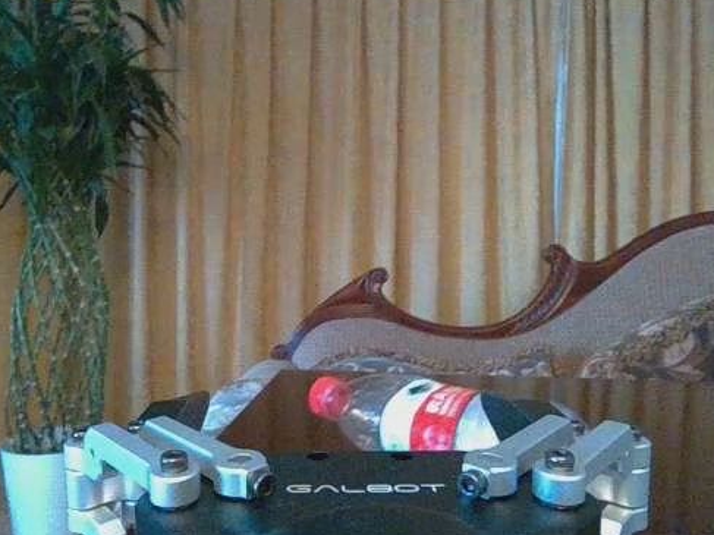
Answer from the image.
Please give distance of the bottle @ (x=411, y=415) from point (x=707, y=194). 243 centimetres.
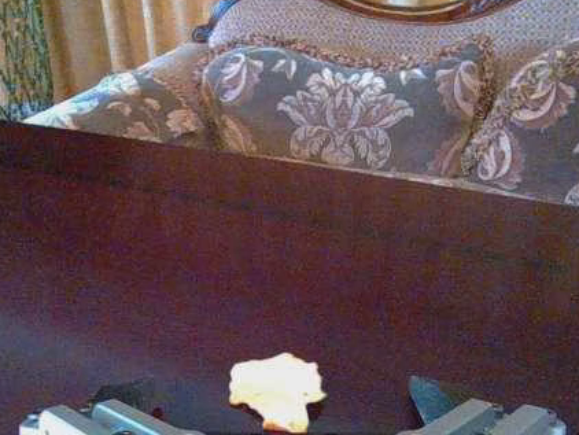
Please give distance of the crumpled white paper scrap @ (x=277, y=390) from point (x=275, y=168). 20 centimetres.
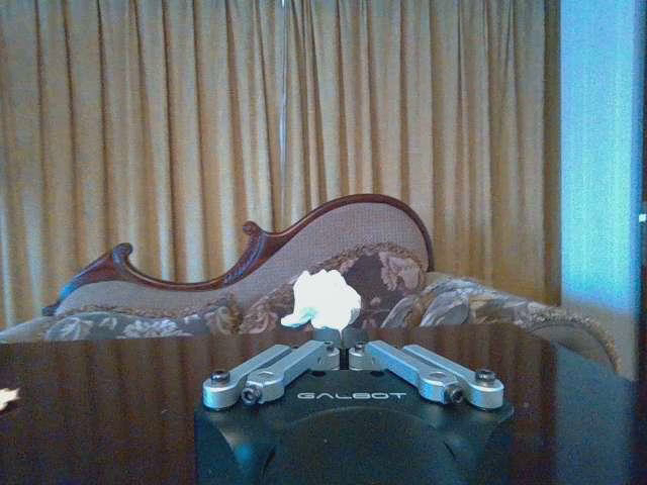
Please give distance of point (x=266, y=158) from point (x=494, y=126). 137 centimetres.
